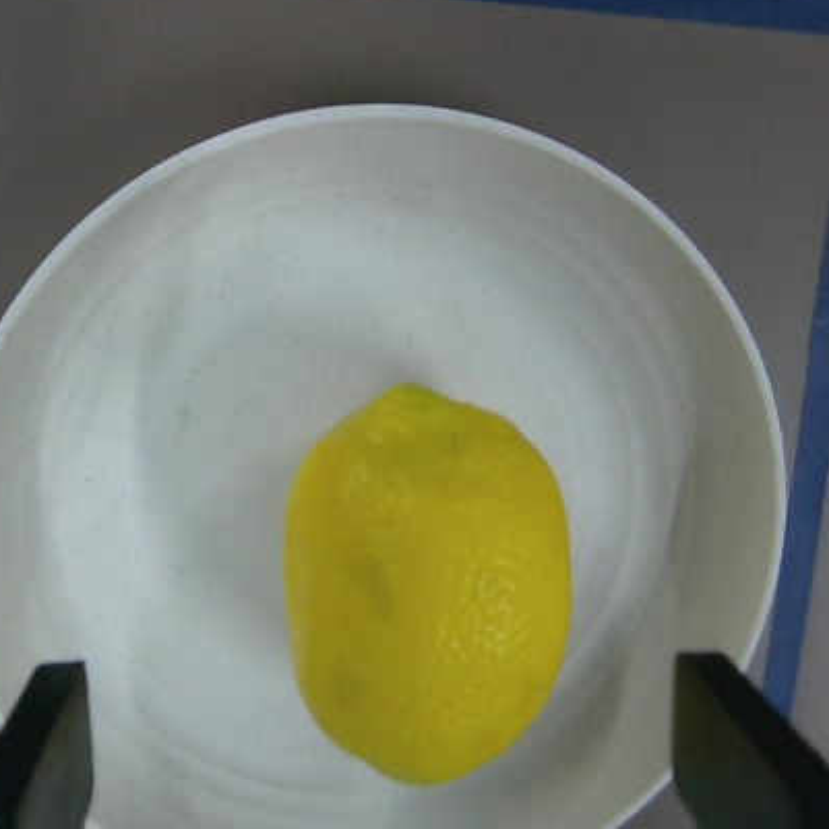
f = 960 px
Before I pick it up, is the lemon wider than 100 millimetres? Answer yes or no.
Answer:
no
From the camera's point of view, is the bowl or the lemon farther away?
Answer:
bowl
